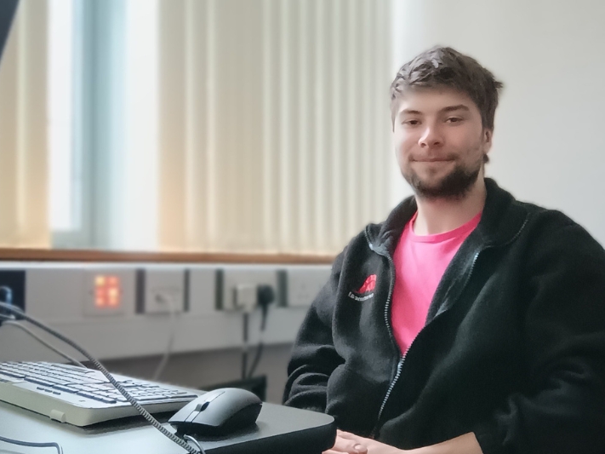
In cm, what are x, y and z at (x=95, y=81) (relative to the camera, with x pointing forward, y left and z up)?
(169, 52, 36)

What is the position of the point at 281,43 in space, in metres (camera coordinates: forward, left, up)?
(1.92, 0.06, 0.52)

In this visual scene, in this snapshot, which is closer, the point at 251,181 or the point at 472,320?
the point at 472,320

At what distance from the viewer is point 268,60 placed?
74.3 inches

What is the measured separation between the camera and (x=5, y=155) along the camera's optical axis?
1.45m

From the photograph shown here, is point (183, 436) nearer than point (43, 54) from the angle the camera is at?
Yes

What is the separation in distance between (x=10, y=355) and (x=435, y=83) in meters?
0.92

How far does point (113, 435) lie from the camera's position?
0.62 meters

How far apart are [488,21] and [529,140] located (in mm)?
360

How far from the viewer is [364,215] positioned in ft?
6.98

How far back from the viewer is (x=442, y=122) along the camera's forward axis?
3.06 ft

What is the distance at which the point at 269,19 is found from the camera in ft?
6.20

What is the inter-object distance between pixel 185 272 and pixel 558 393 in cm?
99

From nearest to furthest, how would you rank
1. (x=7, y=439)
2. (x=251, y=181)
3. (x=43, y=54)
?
(x=7, y=439), (x=43, y=54), (x=251, y=181)

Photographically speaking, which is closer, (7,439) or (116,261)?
(7,439)

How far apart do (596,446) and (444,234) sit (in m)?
0.34

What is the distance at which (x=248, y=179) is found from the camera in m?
1.83

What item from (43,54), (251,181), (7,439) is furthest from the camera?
(251,181)

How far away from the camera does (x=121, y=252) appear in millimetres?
1549

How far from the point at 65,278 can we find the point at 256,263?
21.1 inches

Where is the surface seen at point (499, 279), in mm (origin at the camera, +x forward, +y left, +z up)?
(880, -256, -69)

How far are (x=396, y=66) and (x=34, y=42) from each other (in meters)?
1.13

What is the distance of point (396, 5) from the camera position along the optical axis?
7.10ft
